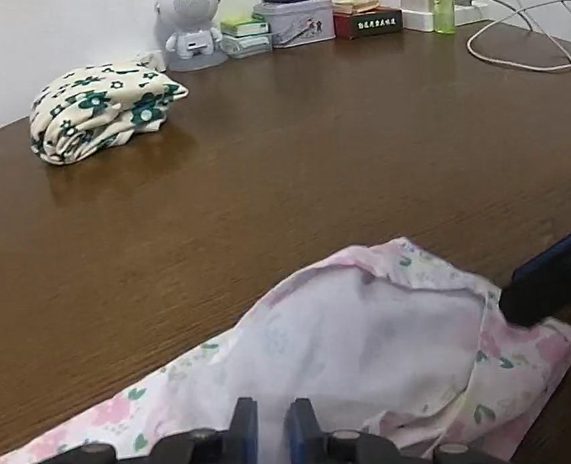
**Question:** Tell which is farther away: the spot at (127, 101) or the spot at (555, 265).
**Answer:** Probably the spot at (127, 101).

**Question:** Camera distance of the spot at (162, 311) in inches?
**Answer:** Roughly 9.4 inches from the viewpoint.

**Question:** The spot at (308, 453) is how far from the camera in inches?
**Answer:** It's about 4.2 inches away.

**Question:** Tell me which of the spot at (118, 200) and the spot at (62, 82) sits nearer to the lens.
**Answer:** Should be the spot at (118, 200).

